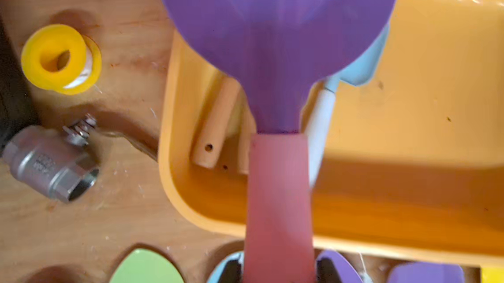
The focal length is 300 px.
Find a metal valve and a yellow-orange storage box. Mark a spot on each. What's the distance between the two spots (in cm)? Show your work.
Metal valve: pixel (50, 162), depth ≈ 24.0 cm
Yellow-orange storage box: pixel (467, 125), depth ≈ 29.9 cm
Difference across the image ≈ 37.6 cm
Depth difference = 29.9 - 24.0 = 5.9 cm
Straight-line distance = √(difference across the image² + depth difference²) = √(37.6² + 5.9²) = 38.1 cm
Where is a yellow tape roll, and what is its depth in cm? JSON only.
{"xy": [61, 59], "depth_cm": 28.0}
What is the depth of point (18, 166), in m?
0.237
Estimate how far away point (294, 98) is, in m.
0.094
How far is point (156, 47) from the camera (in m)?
0.298
